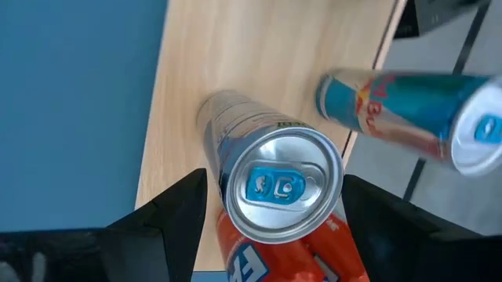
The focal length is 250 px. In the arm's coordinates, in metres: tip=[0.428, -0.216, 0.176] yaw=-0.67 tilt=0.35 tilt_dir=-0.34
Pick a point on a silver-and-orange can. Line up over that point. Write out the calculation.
Silver-and-orange can: at (281, 184)
Spot straight below the gripper: (278, 184)
Error right in the picture: about -0.002 m
Error up in the picture: about 0.002 m
Picture right, in the arm's axes = (cos(yaw), sin(yaw)) = (cos(-0.67), sin(-0.67)) = (0.784, -0.621)
Picture up, in the arm's axes = (-sin(yaw), cos(yaw)) = (0.621, 0.784)
Move = error right * picture right + error up * picture up = -0.002 * (0.784, -0.621) + 0.002 * (0.621, 0.784) = (0.000, 0.003) m
Goal = tip + move = (0.428, -0.216) + (0.000, 0.003) = (0.428, -0.213) m
Length of the move = sqrt(0.000^2 + 0.003^2) = 0.003 m
Lined up to begin with (within 0.02 m)? 0.003 < 0.02, so yes
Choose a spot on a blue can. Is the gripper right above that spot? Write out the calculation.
Blue can: at (400, 106)
Spot straight below the gripper: (278, 184)
Error right in the picture: about 0.089 m
Error up in the picture: about 0.028 m
Picture right, in the arm's axes = (cos(yaw), sin(yaw)) = (cos(-0.67), sin(-0.67)) = (0.784, -0.621)
Picture up, in the arm's axes = (-sin(yaw), cos(yaw)) = (0.621, 0.784)
Move = error right * picture right + error up * picture up = 0.089 * (0.784, -0.621) + 0.028 * (0.621, 0.784) = (0.087, -0.033) m
Goal = tip + move = (0.428, -0.216) + (0.087, -0.033) = (0.515, -0.249) m
Length of the move = sqrt(0.087^2 + (-0.033)^2) = 0.093 m
Lined up (within 0.02 m)? 0.093 >= 0.02, so no
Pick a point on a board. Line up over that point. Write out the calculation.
Board: at (235, 54)
Spot straight below the gripper: (278, 184)
Error right in the picture: about 0.014 m, ignoring height (the point only appears left of the landing spot because of the viewpoint)
Error up in the picture: about 0.062 m
Picture right, in the arm's axes = (cos(yaw), sin(yaw)) = (cos(-0.67), sin(-0.67)) = (0.784, -0.621)
Picture up, in the arm's axes = (-sin(yaw), cos(yaw)) = (0.621, 0.784)
Move = error right * picture right + error up * picture up = 0.014 * (0.784, -0.621) + 0.062 * (0.621, 0.784) = (0.049, 0.040) m
Goal = tip + move = (0.428, -0.216) + (0.049, 0.040) = (0.477, -0.176) m
Length of the move = sqrt(0.049^2 + 0.040^2) = 0.063 m
Lined up to begin with (within 0.02 m)? 0.063 >= 0.02, so no
